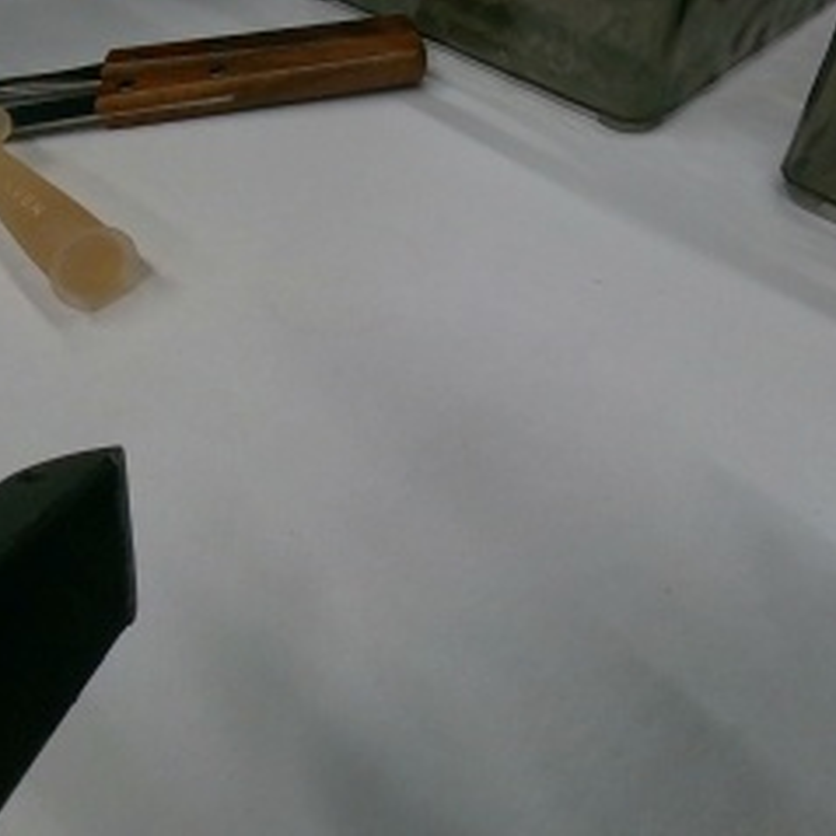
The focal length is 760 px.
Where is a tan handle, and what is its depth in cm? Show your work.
Pixel: (204, 75)
Edges: (104, 90), (423, 50)
Span in pixels = √((423 - 104)² + (90 - 50)²) = 321 px
True span ≈ 9.5 cm
Distance = focal length × true span / span in pixels = 760 × 9.5 / 321 = 22.5 cm
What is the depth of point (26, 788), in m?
0.114
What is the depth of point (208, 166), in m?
0.213
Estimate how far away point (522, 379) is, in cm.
16.0
